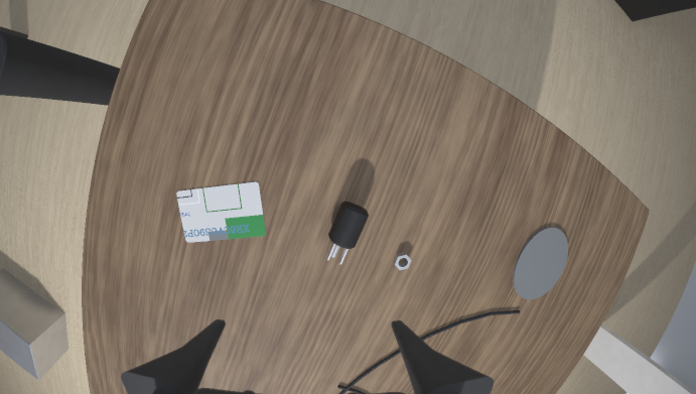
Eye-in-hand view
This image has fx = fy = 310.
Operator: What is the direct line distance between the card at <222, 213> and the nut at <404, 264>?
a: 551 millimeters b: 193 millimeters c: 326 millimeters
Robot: b
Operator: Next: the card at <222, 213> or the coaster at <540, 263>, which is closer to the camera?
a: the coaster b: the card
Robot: b
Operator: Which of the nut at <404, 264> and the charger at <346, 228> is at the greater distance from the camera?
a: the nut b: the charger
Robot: a
